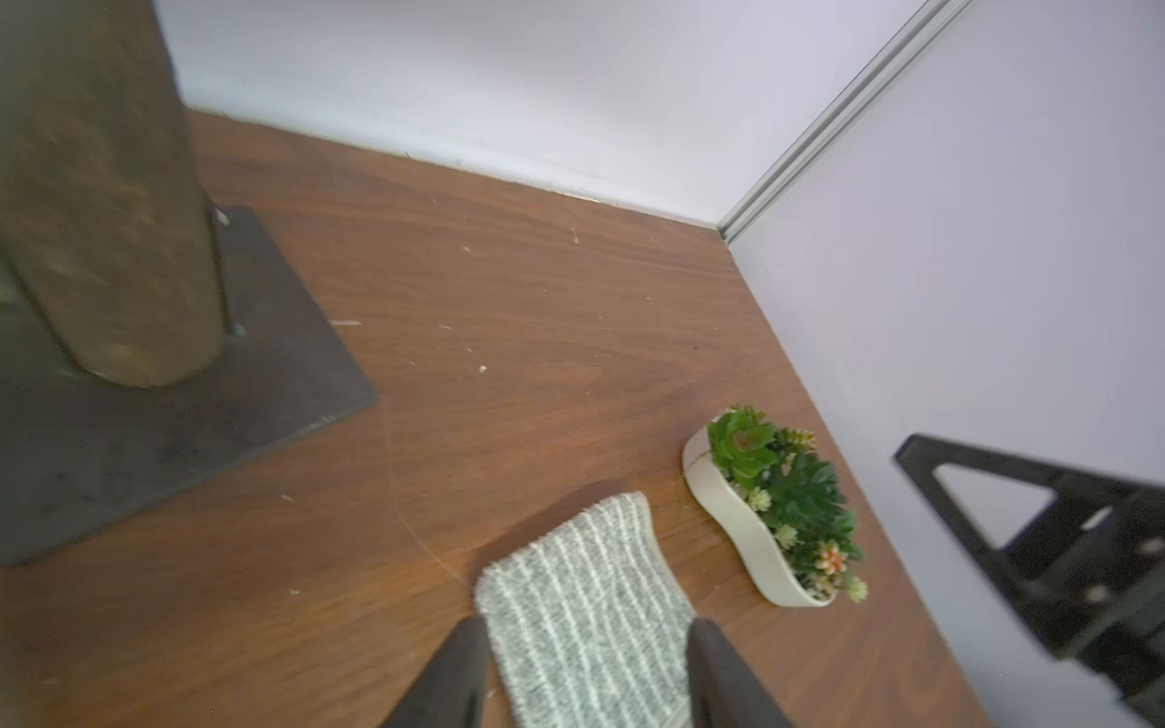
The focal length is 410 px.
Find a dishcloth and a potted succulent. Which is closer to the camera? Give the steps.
Dishcloth: pixel (584, 605), depth ≈ 26.0 cm
Potted succulent: pixel (762, 483), depth ≈ 32.1 cm
Comparison: 26.0 < 32.1
Closer to the camera: dishcloth
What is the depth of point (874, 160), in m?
0.555
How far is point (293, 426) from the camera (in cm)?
22.5
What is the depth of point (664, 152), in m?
0.511
